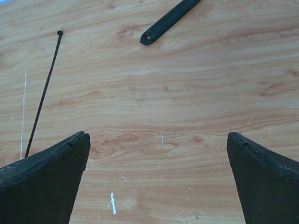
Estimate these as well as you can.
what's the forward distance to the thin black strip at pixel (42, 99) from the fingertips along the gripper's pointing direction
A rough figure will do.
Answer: 0.18 m.
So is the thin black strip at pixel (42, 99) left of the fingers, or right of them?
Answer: Left.
